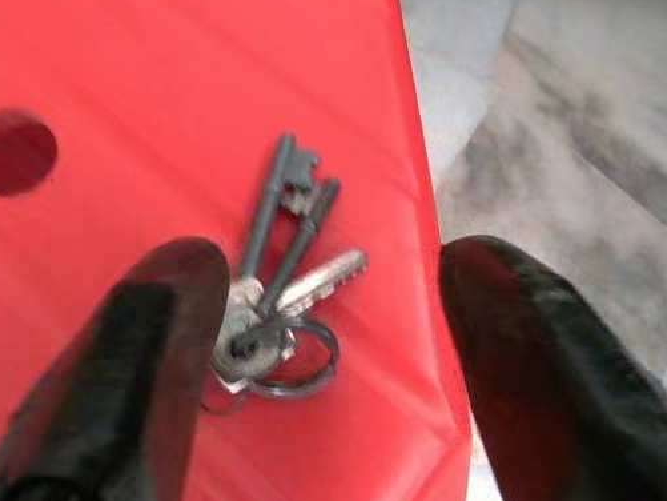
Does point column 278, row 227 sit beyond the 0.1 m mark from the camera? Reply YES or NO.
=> YES
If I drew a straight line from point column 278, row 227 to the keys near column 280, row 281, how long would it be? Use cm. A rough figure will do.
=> ~2 cm
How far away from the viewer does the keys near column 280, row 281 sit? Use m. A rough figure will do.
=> ~0.15 m
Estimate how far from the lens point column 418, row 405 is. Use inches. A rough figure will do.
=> ~6 in
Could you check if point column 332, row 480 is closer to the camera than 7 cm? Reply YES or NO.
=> NO
